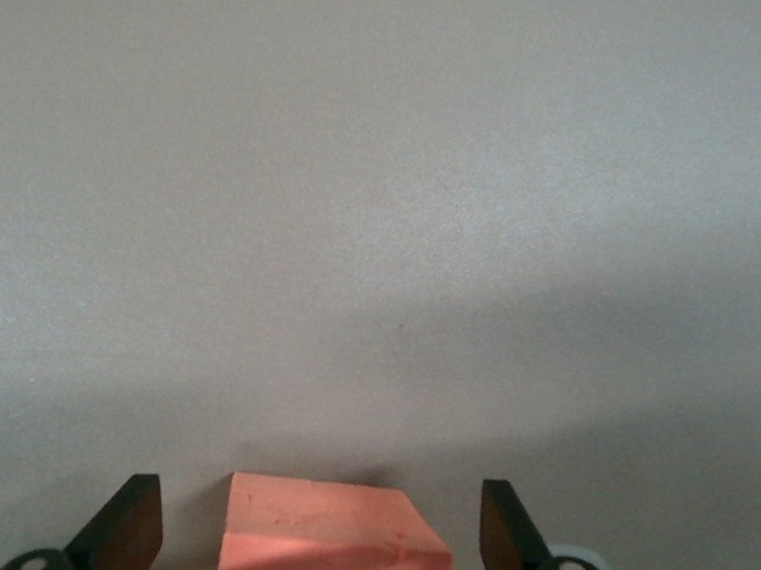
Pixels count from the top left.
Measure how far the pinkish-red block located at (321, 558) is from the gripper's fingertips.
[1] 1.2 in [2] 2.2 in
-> [1]
